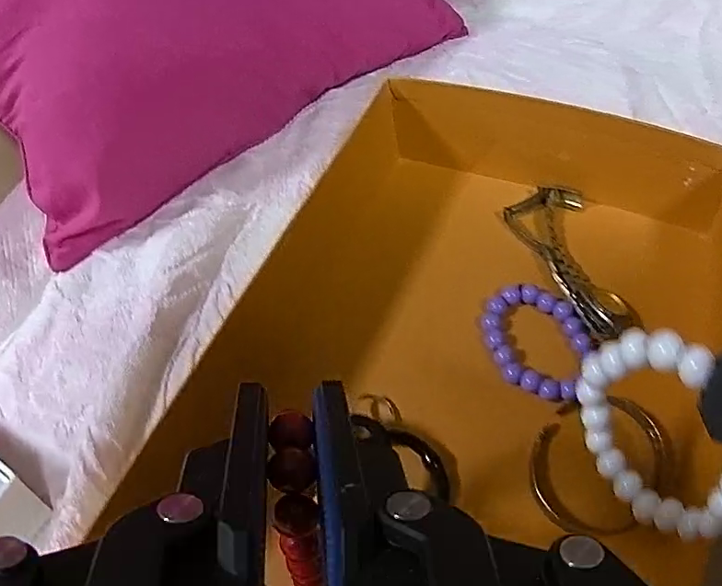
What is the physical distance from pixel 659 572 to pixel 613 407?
79 millimetres

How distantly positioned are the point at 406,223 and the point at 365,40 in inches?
6.99

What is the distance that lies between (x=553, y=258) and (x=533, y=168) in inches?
2.39

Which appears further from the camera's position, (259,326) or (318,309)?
(318,309)

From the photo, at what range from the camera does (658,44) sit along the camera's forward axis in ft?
1.44

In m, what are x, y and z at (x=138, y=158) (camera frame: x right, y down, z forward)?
(-0.133, -0.081, 0.315)

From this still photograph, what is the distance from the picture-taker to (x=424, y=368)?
26.0cm

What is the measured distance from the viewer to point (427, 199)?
12.65 inches

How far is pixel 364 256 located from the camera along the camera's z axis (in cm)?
30.3

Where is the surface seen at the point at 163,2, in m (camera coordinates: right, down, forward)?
(-0.116, -0.176, 0.294)

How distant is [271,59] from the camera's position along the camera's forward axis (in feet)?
1.14

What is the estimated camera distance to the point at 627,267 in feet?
0.91

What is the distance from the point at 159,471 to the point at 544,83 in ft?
1.23

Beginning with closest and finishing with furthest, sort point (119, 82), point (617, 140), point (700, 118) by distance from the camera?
point (617, 140) → point (119, 82) → point (700, 118)

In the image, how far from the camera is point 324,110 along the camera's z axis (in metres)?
0.40

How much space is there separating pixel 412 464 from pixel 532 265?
0.12 meters

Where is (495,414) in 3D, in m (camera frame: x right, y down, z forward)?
(0.061, 0.054, 0.243)

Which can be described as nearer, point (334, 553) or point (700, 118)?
point (334, 553)

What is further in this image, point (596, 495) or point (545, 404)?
point (545, 404)

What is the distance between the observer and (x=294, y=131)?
389 mm

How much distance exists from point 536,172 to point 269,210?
0.16m

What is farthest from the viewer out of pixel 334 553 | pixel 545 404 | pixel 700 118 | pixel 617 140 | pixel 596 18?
pixel 596 18

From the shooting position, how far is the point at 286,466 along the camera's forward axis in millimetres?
113
